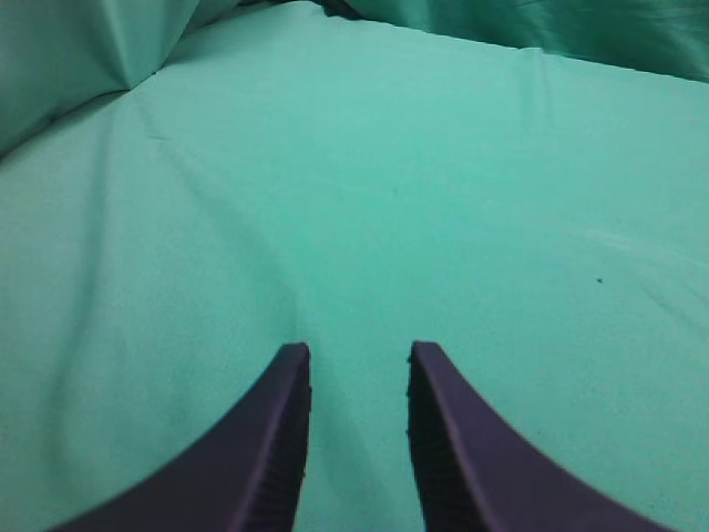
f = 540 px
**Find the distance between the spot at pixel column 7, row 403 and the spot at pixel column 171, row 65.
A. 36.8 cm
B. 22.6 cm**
A

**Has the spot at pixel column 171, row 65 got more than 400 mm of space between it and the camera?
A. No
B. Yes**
B

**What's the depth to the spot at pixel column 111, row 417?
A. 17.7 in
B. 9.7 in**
B

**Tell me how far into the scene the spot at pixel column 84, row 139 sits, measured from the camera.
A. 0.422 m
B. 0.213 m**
A

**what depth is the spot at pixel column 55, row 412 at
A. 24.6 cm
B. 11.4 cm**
A

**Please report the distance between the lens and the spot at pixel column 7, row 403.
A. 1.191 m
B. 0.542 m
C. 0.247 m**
C

